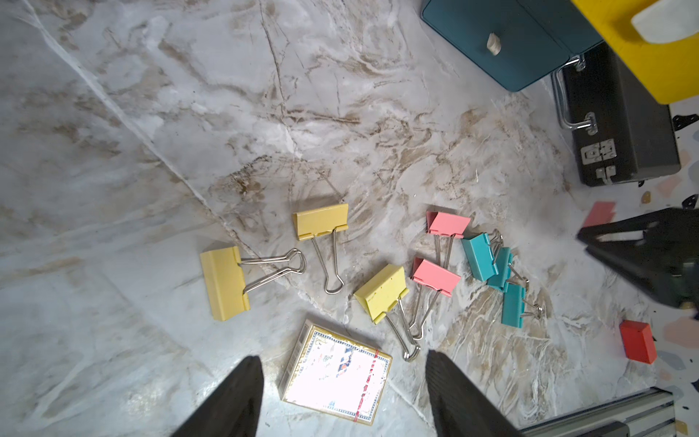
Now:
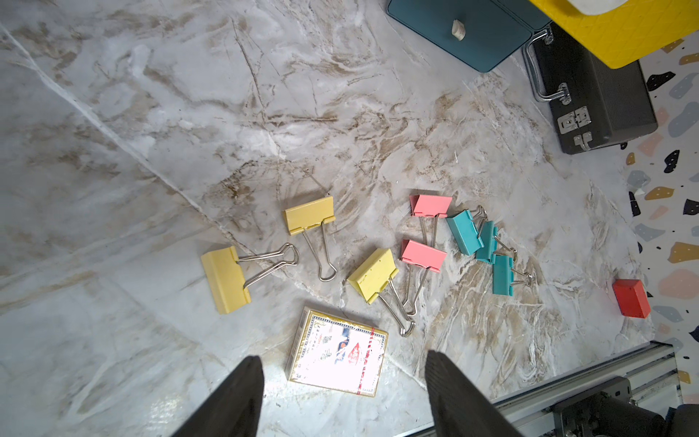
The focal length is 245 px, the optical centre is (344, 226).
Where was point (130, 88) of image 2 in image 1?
[142, 62]
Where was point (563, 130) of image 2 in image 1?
[585, 161]
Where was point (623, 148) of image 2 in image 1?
[640, 185]
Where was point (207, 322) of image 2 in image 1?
[199, 327]
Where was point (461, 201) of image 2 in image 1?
[478, 222]
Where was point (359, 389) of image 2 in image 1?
[356, 416]
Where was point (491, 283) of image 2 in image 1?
[501, 312]
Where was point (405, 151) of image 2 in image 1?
[425, 164]
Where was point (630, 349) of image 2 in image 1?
[631, 394]
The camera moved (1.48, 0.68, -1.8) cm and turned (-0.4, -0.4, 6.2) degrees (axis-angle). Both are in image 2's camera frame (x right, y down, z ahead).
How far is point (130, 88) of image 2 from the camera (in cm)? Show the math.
Same point in image 1: (142, 62)
Lens distortion: small, but non-square pixels can throw off triangulation
Estimated depth: about 20.9 cm
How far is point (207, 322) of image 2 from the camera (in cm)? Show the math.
Same point in image 1: (199, 327)
Lens distortion: small, but non-square pixels can throw off triangulation
Estimated depth: about 21.0 cm
